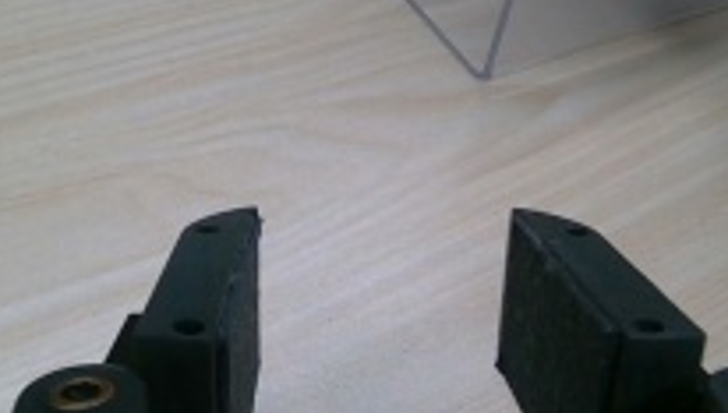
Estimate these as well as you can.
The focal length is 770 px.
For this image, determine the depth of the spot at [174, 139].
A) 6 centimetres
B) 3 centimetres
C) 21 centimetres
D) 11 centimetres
C)
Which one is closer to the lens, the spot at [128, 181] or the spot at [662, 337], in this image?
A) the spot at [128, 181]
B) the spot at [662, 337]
B)
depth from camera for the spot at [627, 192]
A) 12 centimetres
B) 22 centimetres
B)
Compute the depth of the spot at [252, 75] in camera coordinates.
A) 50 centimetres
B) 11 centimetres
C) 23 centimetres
C)
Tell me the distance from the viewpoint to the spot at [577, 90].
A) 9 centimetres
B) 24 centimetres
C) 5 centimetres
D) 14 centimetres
B)
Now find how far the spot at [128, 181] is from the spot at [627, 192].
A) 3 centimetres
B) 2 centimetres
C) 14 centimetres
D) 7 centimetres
C)
